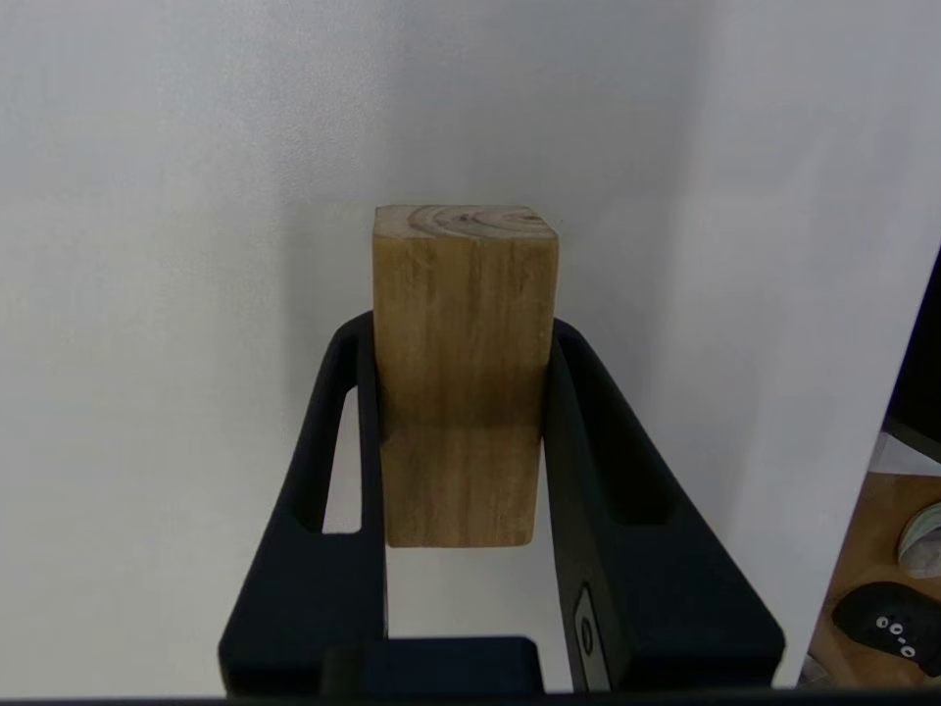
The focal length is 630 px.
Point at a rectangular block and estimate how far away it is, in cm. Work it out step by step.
Pixel: (465, 256)
Endpoints: (379, 376), (543, 376)
Span in the image = 543 − 379 = 164 px
Actual span ≈ 2.8 cm
Depth = focal length × actual span / span in the image = 630 × 2.8 / 164 = 10.8 cm
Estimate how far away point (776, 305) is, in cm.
14.0
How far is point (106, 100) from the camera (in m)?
0.118
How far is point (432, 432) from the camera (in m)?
0.111
